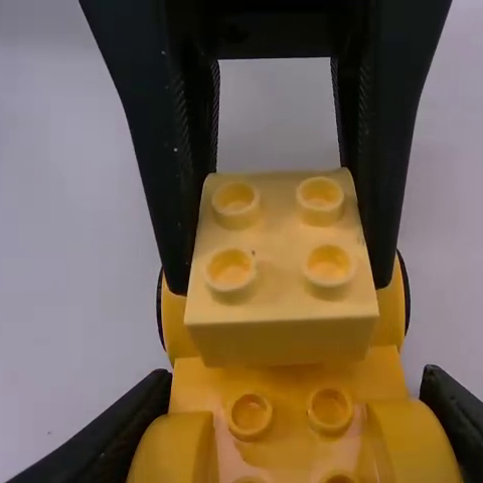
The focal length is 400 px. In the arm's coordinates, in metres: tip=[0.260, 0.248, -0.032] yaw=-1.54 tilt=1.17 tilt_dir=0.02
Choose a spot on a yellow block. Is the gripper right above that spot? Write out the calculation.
Yellow block: at (282, 286)
Spot straight below the gripper: (295, 390)
Offset right in the image ~ -0.002 m
Offset up in the image ~ 0.004 m
Image right, in the arm's axes = (cos(yaw), sin(yaw)) = (cos(-1.54), sin(-1.54)) = (0.031, -1.000)
Image up, in the arm's axes = (-sin(yaw), cos(yaw)) = (1.000, 0.031)
Move = offset right * image right + offset up * image up = -0.002 * (0.031, -1.000) + 0.004 * (1.000, 0.031) = (0.004, 0.002) m
Goal = tip + move = (0.260, 0.248) + (0.004, 0.002) = (0.264, 0.250) m
Distance to move = sqrt(0.004**2 + 0.002**2) = 0.004 m
Lined up (within 0.02 m)? 0.004 < 0.02, so yes
